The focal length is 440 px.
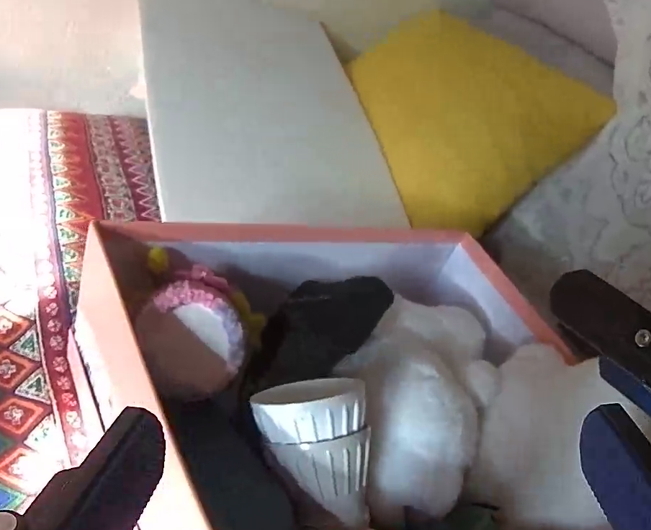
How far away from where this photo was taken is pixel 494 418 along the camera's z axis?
0.30 metres

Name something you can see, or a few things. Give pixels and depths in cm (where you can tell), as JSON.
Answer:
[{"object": "pink box", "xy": [118, 345], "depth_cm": 20.8}, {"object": "yellow cushion", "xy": [471, 114]}, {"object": "white box lid", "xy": [248, 114]}]

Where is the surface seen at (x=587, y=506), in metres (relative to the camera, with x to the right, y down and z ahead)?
(0.166, 0.161, 0.234)

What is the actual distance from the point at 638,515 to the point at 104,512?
10.1 centimetres

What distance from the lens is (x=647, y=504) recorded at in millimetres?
60

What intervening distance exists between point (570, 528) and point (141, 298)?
0.32 meters

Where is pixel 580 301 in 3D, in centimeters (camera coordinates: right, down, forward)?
(7.1, 1.1, 11.4)

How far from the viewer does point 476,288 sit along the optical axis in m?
0.42

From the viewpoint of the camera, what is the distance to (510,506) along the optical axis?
26.2cm

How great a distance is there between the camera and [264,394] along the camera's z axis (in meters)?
0.24

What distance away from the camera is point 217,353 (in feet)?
0.83

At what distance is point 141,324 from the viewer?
9.45 inches

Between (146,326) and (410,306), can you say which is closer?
(146,326)

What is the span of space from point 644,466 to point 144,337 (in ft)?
0.78

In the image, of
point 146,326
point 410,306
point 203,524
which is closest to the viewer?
point 203,524

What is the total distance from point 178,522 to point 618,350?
17.2 centimetres

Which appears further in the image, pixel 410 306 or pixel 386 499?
pixel 410 306

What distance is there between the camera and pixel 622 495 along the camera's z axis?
0.07 meters
